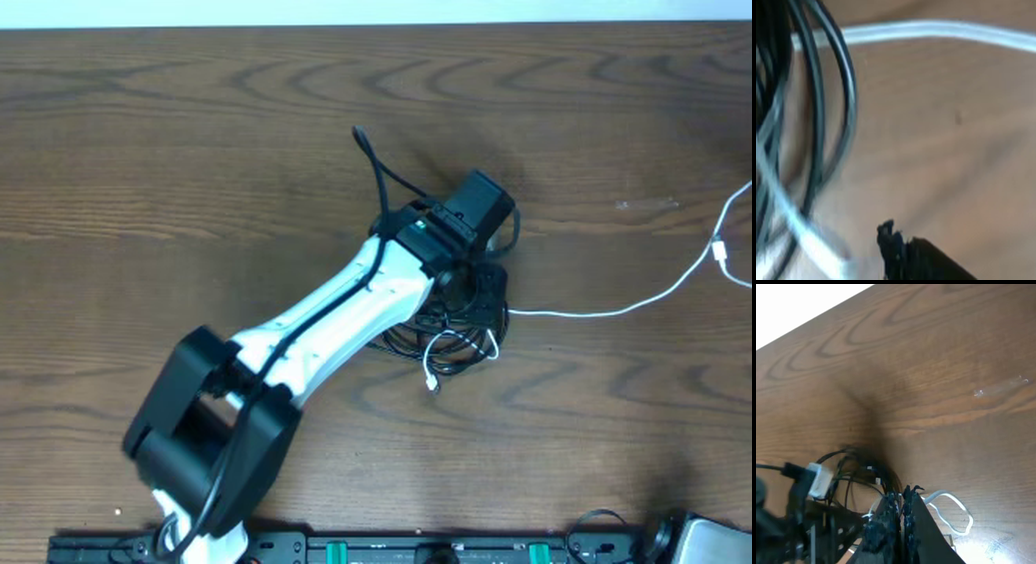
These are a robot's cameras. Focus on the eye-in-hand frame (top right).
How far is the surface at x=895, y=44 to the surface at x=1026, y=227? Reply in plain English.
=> Straight-line distance, the surface at x=895, y=44 to the surface at x=1026, y=227: 14.0 cm.
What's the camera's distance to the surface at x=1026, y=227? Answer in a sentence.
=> The surface at x=1026, y=227 appears at a camera distance of 26.6 cm.
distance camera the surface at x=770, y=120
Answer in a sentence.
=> The distance from the camera to the surface at x=770, y=120 is 15.8 cm.
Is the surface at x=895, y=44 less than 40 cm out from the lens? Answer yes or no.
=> yes
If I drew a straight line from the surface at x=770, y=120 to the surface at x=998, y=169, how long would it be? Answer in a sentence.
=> A string stretched from the surface at x=770, y=120 to the surface at x=998, y=169 would measure 12.3 cm.
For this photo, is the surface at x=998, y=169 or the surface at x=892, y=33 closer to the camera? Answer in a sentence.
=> Weighing the surface at x=998, y=169 against the surface at x=892, y=33 for camera distance, the nearer is the surface at x=892, y=33.
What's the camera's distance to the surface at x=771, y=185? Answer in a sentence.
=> In this image, the depth of the surface at x=771, y=185 is roughly 17.0 cm.
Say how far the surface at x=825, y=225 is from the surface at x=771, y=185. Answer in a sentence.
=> The segment joining the surface at x=825, y=225 and the surface at x=771, y=185 has a length of 3.4 cm.
